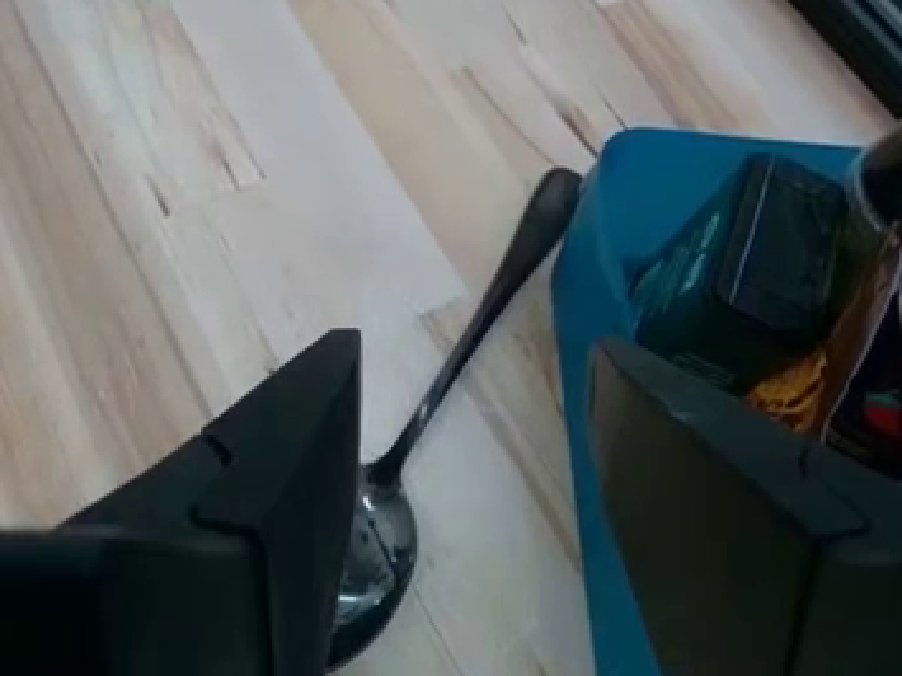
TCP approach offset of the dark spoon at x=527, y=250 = 19 centimetres
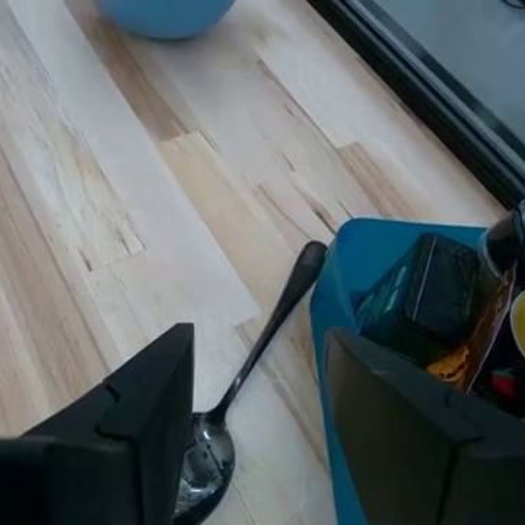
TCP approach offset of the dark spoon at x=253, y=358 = 14 centimetres
